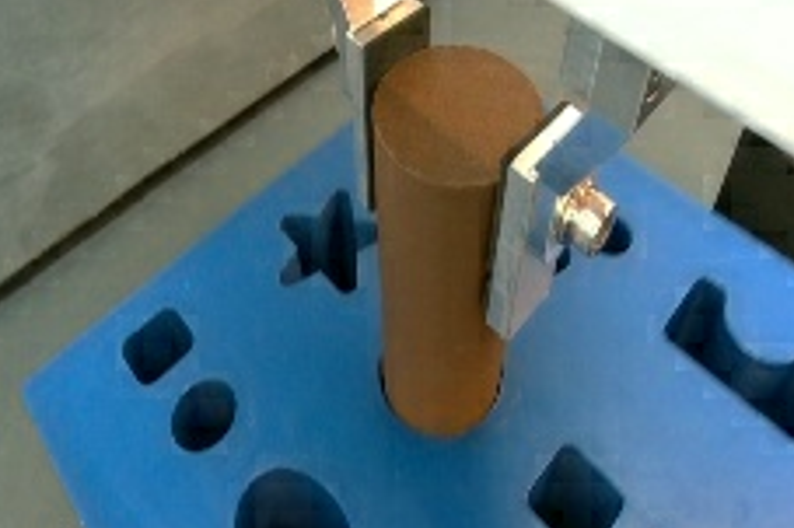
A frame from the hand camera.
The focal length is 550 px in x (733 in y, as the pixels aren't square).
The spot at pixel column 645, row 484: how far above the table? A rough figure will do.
about 5 cm
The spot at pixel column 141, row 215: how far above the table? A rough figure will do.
about 0 cm
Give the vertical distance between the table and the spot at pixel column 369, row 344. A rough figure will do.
about 5 cm
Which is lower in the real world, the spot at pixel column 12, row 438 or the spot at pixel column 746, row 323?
the spot at pixel column 12, row 438
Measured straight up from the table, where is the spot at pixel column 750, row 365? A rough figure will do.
about 5 cm
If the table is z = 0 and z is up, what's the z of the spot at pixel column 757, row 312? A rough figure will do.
about 5 cm
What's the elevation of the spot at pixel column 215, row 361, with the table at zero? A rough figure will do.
about 5 cm
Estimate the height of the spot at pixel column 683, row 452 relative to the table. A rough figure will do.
about 5 cm
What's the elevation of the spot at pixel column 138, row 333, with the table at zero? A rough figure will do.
about 5 cm
